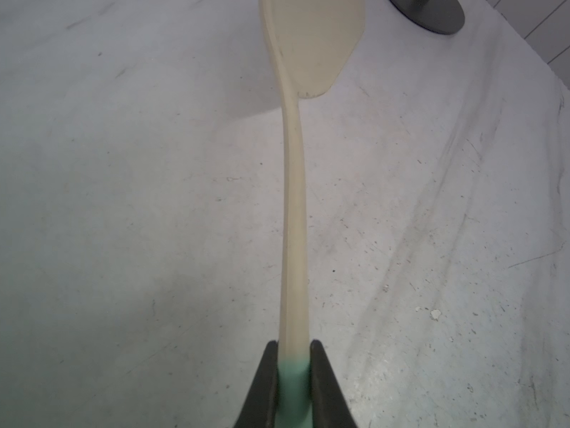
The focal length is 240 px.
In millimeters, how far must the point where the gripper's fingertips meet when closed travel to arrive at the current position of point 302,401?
22

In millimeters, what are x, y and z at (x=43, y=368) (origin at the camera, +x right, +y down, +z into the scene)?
(-114, 68, 114)

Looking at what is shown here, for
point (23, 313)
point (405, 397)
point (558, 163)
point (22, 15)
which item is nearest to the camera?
point (23, 313)

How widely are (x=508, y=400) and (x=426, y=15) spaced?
39.9 centimetres

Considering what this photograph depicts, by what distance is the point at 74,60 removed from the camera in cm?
17.1

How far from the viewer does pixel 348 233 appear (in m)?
0.181

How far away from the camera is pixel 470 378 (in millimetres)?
165

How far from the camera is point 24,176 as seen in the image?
139 millimetres

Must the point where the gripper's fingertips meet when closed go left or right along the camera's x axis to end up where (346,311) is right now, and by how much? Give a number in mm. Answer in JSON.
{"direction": "right", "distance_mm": 41}

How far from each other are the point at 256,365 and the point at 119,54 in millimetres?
227

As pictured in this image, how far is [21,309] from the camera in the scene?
11.9cm

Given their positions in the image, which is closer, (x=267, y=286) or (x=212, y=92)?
(x=267, y=286)

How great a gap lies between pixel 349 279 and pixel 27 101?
0.775 ft

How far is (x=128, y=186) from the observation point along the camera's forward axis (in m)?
0.152

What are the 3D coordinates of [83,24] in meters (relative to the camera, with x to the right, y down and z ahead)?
(-0.153, -0.134, 0.184)

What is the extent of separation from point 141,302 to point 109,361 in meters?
0.028

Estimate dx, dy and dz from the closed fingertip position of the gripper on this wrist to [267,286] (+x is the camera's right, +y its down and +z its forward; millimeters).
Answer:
(-12, -8, 57)

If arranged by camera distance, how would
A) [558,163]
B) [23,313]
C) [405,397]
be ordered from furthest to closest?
[558,163], [405,397], [23,313]

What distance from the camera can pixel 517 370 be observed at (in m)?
0.177

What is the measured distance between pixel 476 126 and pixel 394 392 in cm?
27.3

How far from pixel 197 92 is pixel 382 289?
19.8 cm

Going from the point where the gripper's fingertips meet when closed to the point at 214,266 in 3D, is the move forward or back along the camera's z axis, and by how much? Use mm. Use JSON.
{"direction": "forward", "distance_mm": 53}

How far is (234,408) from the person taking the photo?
12.7cm

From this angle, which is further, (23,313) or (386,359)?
(386,359)

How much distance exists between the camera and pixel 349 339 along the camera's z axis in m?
0.154

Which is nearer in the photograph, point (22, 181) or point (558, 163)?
point (22, 181)

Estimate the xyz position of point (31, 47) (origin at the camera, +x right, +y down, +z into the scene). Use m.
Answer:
(-0.174, -0.107, 0.167)
